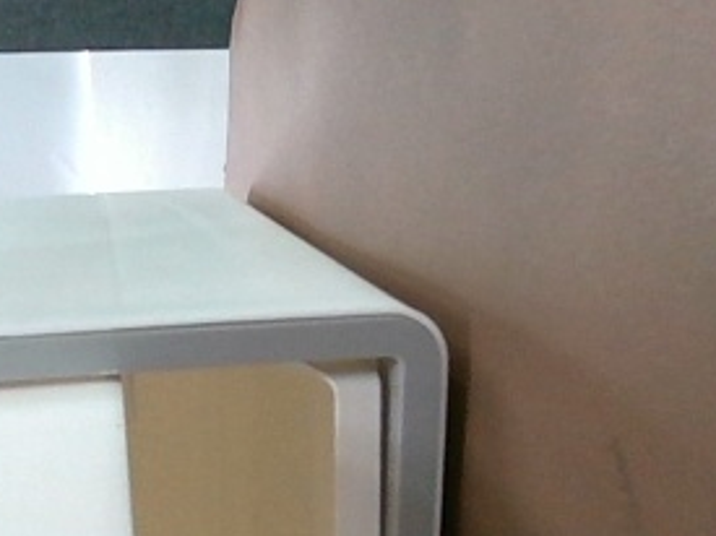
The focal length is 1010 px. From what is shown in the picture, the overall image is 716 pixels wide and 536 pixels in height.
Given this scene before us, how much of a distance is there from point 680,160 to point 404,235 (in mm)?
142

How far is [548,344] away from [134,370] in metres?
0.095

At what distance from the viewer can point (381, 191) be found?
0.331 metres

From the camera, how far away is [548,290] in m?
0.217

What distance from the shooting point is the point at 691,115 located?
6.61 inches

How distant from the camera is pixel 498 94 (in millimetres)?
241

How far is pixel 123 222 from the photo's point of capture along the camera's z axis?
0.433 metres

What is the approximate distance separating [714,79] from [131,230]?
0.924ft

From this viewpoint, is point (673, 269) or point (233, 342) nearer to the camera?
point (673, 269)

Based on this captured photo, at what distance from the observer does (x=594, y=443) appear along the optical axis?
197mm

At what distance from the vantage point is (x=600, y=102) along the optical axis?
0.195 meters

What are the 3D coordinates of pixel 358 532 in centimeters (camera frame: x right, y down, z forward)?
(0.0, 7.1, 26.9)

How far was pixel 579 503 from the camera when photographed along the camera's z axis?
0.666ft

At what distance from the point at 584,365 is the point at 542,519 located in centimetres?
3.8

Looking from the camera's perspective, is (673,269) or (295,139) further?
(295,139)

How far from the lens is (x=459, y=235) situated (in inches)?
10.43

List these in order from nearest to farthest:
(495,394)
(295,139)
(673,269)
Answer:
(673,269) → (495,394) → (295,139)

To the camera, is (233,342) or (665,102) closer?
(665,102)

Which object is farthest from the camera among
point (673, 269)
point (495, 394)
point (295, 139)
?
point (295, 139)

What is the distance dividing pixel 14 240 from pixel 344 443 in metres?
0.186

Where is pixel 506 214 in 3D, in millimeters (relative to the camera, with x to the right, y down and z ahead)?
(32, -11, 238)

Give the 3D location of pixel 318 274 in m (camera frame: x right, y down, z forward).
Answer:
(-0.012, 0.002, 0.306)

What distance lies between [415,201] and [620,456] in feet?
0.418
